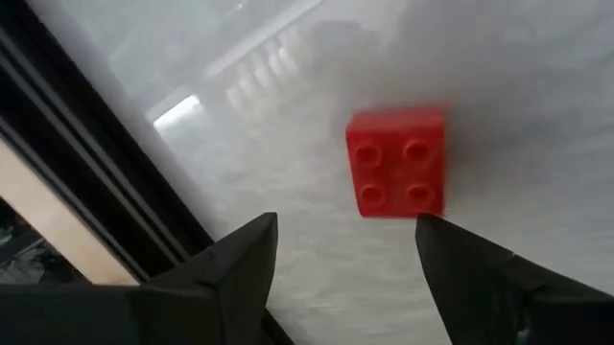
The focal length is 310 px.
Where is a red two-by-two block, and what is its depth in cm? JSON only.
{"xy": [398, 160], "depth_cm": 11.0}
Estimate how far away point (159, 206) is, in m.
0.193
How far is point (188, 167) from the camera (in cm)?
17.9
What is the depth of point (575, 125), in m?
0.106
